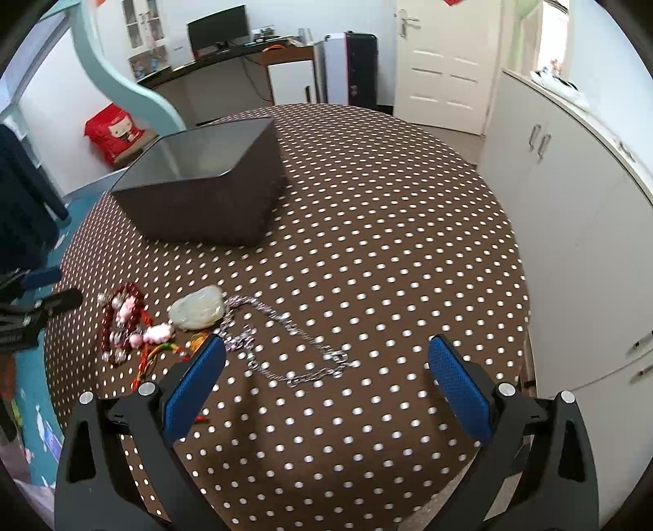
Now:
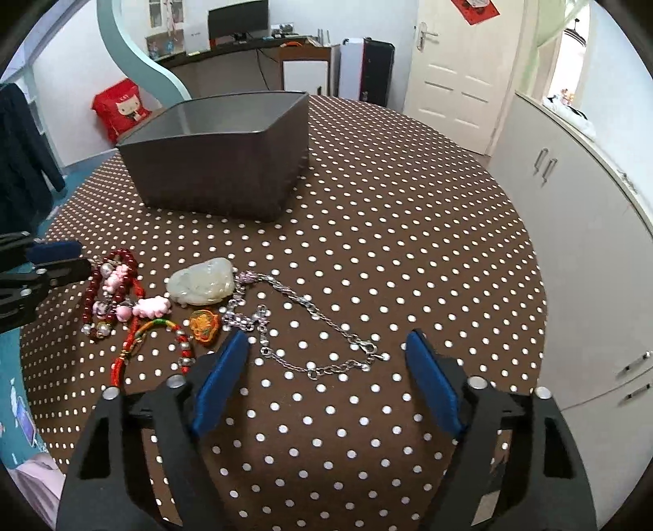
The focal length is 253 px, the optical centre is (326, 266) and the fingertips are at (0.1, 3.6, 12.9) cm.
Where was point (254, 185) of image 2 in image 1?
[233, 217]
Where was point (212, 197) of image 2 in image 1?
[199, 230]
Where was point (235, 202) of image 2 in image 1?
[219, 232]
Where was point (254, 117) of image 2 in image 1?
[223, 152]
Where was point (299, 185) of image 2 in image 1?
[278, 205]
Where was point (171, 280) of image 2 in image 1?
[172, 309]
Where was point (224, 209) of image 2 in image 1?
[212, 237]
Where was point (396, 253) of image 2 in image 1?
[369, 264]
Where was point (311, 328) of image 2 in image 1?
[289, 342]
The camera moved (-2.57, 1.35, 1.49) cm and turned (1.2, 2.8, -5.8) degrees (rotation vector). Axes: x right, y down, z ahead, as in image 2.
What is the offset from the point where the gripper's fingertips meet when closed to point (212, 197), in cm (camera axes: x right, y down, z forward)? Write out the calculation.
Same point in image 1: (199, 230)
Lens distortion: too large to triangulate
Depth by eye ≈ 16.6 cm
Right of the camera ≈ -8.3 cm
Down from the camera ≈ -5.0 cm
From the fingertips = (right, down, depth) - fingertips = (-8.3, -5.0, 16.6) - (0.1, 3.6, 12.9) = (-8.4, -8.6, 3.7) cm
Between the fingers? no
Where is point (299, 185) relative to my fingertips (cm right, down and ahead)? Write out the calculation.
Same point in image 1: (278, 205)
Lens distortion: small
Without the rotation = (278, 205) rotated by (-1.2, -2.8, 5.8) degrees = (272, 205)
Parallax in x = 272 - 299 = -27 px
Pixels from centre = 272 - 326 = -54 px
Depth = (focal length * move right - pixels from centre * move ahead) / parallax = (253 * (-2.57) - (-54) * 1.49) / (-27) = (-650.21 - (-80.46)) / (-27) = -569.75 / (-27) = 21.1 cm
Right of the camera ≈ -2.3 cm
Down from the camera ≈ -7.1 cm
From the fingertips = (right, down, depth) - fingertips = (-2.3, -7.1, 21.1) - (0.1, 3.6, 12.9) = (-2.4, -10.7, 8.2) cm
Between the fingers? no
